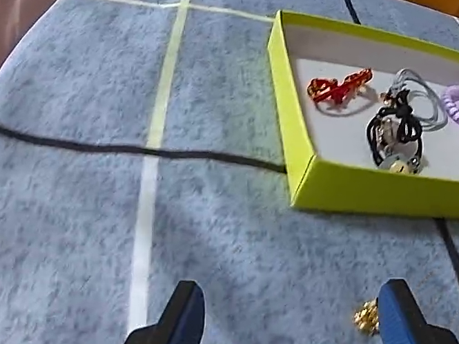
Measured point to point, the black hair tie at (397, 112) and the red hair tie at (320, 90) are 5.1 cm apart.
